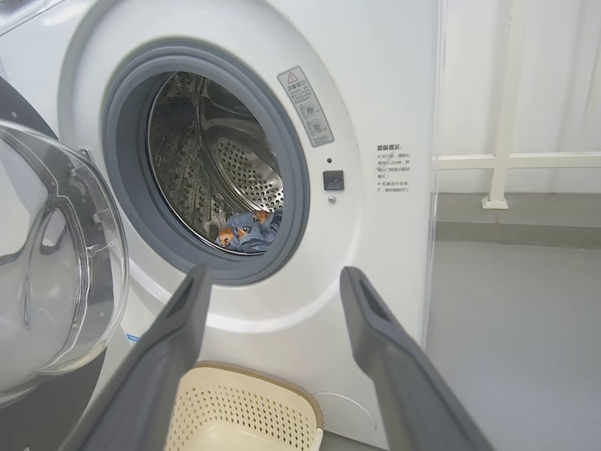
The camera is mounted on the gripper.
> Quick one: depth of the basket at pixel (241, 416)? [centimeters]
56.4
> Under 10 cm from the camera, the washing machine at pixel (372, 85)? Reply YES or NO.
NO
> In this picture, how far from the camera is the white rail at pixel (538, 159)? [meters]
0.934
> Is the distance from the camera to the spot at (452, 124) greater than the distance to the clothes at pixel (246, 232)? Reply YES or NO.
YES
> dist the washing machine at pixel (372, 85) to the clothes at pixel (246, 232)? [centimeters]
30.5
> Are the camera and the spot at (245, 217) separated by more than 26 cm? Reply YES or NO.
YES
